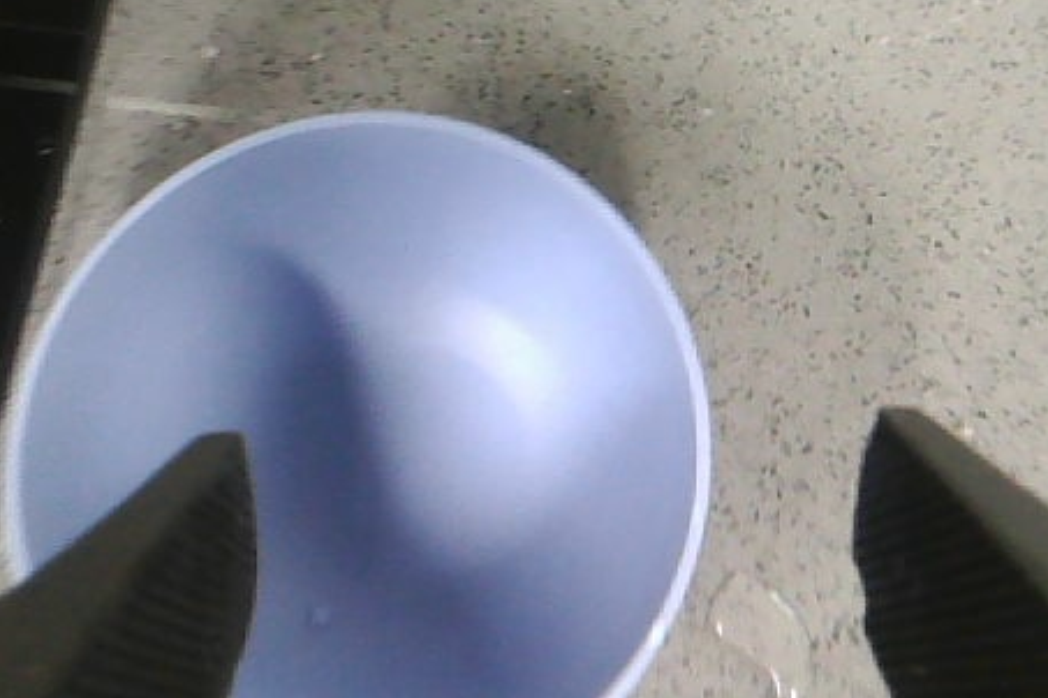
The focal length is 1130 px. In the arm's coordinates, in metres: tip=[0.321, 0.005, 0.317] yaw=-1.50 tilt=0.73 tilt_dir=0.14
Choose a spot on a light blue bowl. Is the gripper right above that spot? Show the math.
Light blue bowl: at (447, 352)
Going straight down, the gripper lands at: (609, 571)
Error right in the picture ≈ -0.042 m
Error up in the picture ≈ 0.059 m
Picture right, in the arm's axes = (cos(yaw), sin(yaw)) = (cos(-1.50), sin(-1.50)) = (0.071, -0.997)
Picture up, in the arm's axes = (-sin(yaw), cos(yaw)) = (0.997, 0.071)
Move = error right × picture right + error up × picture up = -0.042 × (0.071, -0.997) + 0.059 × (0.997, 0.071) = (0.056, 0.046) m
New position = tip + move = (0.321, 0.005) + (0.056, 0.046) = (0.377, 0.051) m
Length of the move = √(0.056² + 0.046²) = 0.072 m
Lined up (within 0.02 m)? 0.072 ≥ 0.02, so no
